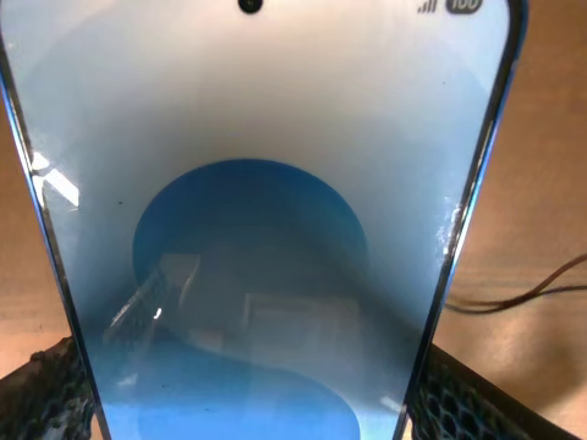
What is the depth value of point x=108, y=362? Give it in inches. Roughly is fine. 3 inches
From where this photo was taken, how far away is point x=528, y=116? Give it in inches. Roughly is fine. 13 inches
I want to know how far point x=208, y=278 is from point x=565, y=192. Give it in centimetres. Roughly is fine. 38 centimetres
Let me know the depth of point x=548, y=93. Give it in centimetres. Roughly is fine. 34 centimetres
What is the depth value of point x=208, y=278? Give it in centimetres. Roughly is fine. 8 centimetres
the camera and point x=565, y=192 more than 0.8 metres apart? no
